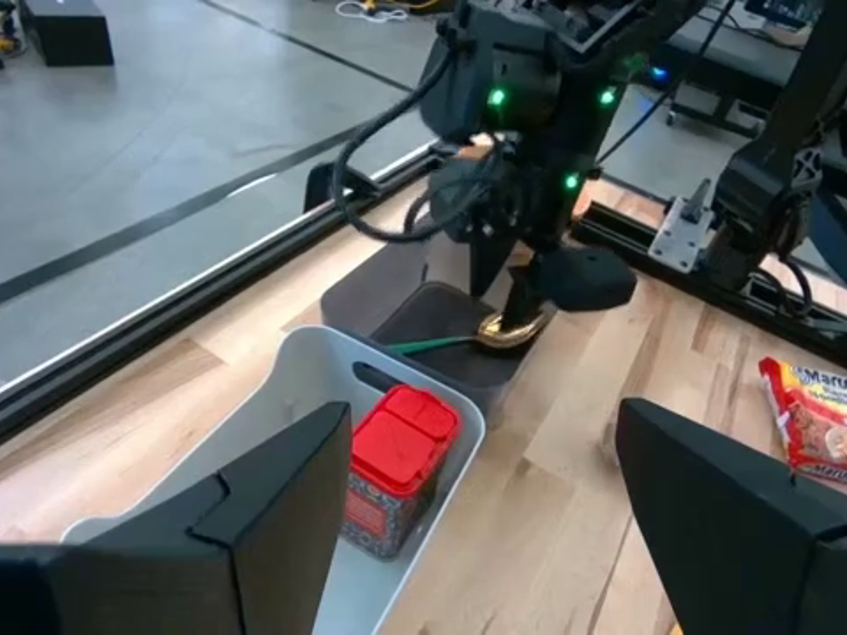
Which horizontal side of the white bin at (330,369) does the robot's hand occupy in the photo?
right

Moving left or right — which one takes the gripper toward the red-lidded spice tin at (404,434)?
left

